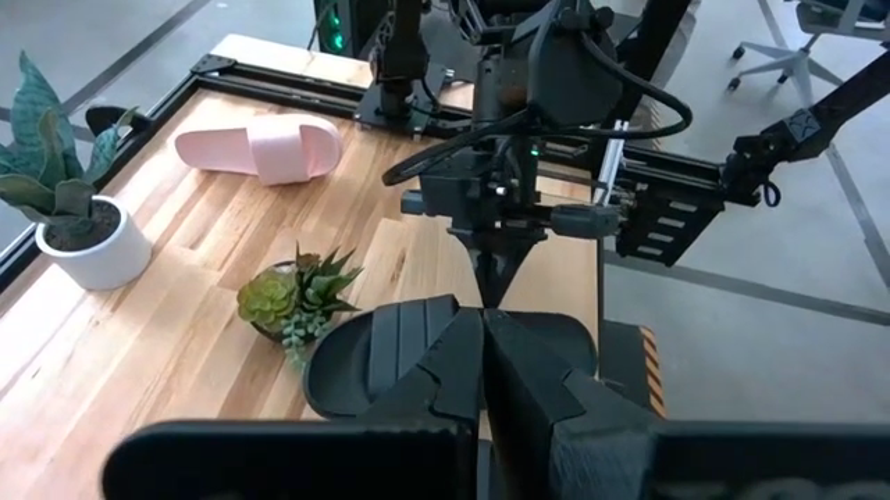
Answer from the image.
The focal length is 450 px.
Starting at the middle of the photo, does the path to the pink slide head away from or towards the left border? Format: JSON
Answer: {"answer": "towards"}
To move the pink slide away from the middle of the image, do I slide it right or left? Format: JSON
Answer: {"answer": "left"}
